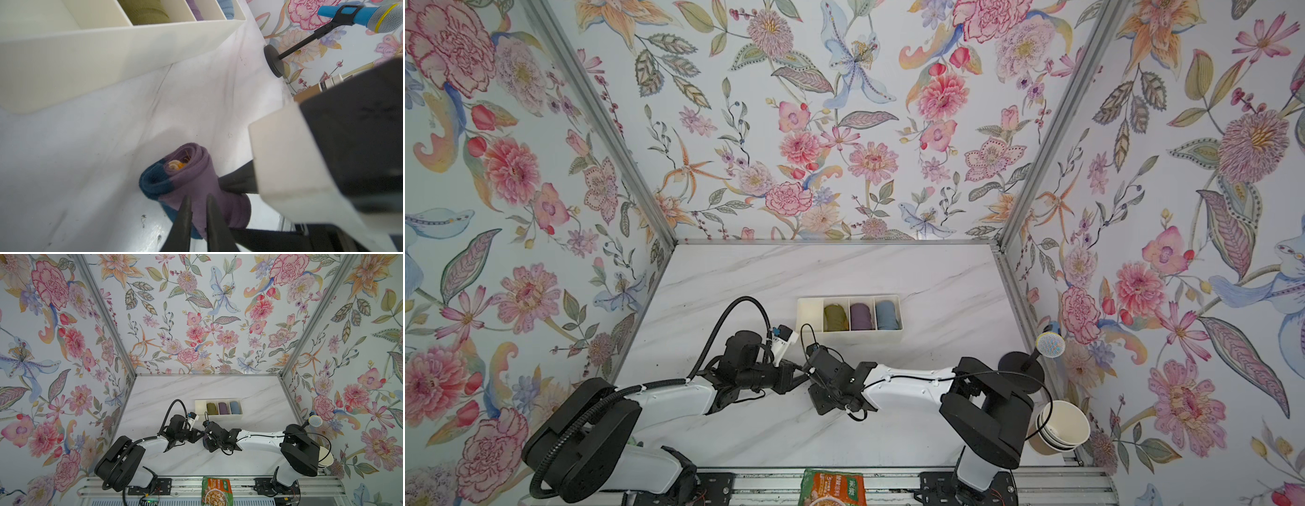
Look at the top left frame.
**Does pointing the jaws straight at the cream divided tray seen at <109, 55> require an upward or a downward shift in the gripper camera image?**
up

**Tell me the horizontal and vertical moves to align the end effector with the socks seen at <191, 181>.**
0.5cm to the left; 0.3cm up

**Which direction and how far sideways to align the fingertips with the cream divided tray seen at <109, 55>?**
6.0cm to the left

**What's the approach distance from the fingertips to the cream divided tray seen at <109, 55>?**
about 4.4cm

